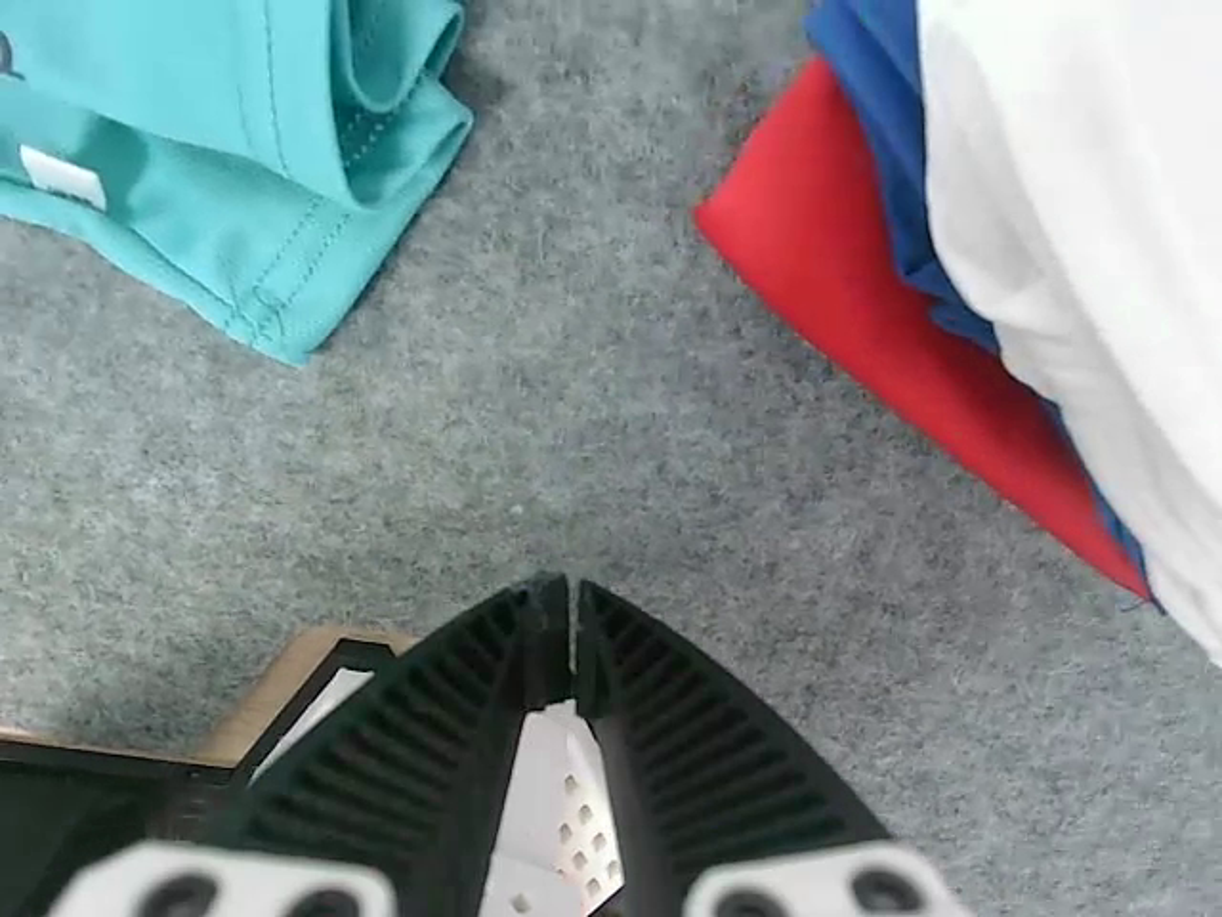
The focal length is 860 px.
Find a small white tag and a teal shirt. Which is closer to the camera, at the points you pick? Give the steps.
Small white tag: at (58, 176), depth ≈ 18.5 cm
Teal shirt: at (264, 142), depth ≈ 16.4 cm
Compare the depths: 16.4 < 18.5
Closer: teal shirt
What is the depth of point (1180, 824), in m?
0.26
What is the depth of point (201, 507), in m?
0.22
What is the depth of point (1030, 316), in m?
0.13
